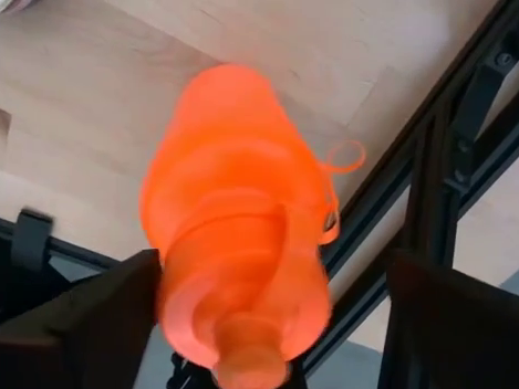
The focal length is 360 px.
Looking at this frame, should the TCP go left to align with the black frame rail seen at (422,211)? No.
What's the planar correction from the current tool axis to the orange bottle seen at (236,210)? 1.1 centimetres to the left and 1.7 centimetres up, then it's aligned.
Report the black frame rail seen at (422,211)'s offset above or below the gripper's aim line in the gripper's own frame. In gripper coordinates, the vertical correction needed to align with the black frame rail seen at (422,211) is 2.2 centimetres down.
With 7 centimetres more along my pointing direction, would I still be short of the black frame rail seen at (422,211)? Yes.
